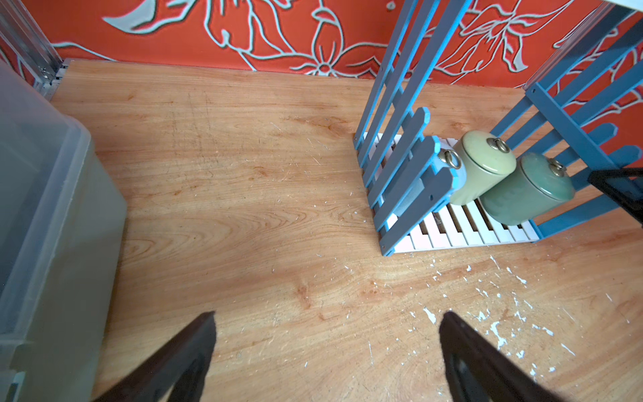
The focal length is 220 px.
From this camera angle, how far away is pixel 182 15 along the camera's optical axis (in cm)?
38.8

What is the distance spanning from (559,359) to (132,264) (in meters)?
0.537

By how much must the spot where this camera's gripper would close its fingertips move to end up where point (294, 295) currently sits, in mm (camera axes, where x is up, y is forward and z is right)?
(-62, 172, -37)

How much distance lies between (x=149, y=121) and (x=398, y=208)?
0.400 meters

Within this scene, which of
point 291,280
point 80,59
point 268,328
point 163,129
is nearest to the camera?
point 268,328

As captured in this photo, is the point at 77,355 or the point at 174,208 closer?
the point at 77,355

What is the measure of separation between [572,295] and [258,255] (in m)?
0.480

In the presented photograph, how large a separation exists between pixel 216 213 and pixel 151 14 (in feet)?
1.147

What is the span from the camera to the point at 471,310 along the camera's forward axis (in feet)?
0.995

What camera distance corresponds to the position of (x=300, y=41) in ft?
1.530

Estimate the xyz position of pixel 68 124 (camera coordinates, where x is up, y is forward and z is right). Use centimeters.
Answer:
(5.3, 18.3, -20.9)

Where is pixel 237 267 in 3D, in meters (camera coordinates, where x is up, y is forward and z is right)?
(-0.082, 0.270, -0.105)

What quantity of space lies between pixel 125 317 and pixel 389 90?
0.367 meters

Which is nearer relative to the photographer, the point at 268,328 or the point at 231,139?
the point at 268,328

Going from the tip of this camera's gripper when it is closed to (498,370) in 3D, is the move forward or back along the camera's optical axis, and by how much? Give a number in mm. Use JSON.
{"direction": "back", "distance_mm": 32}

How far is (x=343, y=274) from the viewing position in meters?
0.293

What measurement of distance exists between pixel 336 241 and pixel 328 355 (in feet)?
0.408

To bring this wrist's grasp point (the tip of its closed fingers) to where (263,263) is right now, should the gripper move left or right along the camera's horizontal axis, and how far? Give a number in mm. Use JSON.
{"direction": "left", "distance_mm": 76}

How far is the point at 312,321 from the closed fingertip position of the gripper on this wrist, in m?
0.184

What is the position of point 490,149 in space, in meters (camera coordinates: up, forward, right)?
(0.056, 0.304, 0.222)

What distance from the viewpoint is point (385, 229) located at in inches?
12.37

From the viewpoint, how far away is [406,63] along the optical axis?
24.7cm

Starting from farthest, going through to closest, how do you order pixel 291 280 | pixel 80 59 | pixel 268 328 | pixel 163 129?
pixel 80 59, pixel 163 129, pixel 291 280, pixel 268 328

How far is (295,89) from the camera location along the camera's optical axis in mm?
462

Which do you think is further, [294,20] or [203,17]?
[294,20]

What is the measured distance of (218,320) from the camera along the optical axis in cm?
23.9

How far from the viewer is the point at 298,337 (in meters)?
0.247
